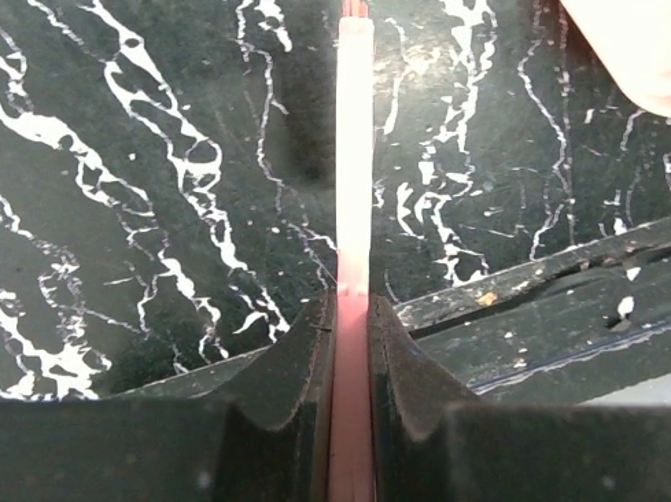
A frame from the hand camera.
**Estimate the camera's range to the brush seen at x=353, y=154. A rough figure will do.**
0.14m

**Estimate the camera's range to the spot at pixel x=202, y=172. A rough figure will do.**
0.29m

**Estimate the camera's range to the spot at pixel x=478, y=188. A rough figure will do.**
0.32m

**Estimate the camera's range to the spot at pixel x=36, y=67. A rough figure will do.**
0.25m

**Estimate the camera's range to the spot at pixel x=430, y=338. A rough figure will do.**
0.38m

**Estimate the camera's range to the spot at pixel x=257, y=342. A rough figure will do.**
0.35m

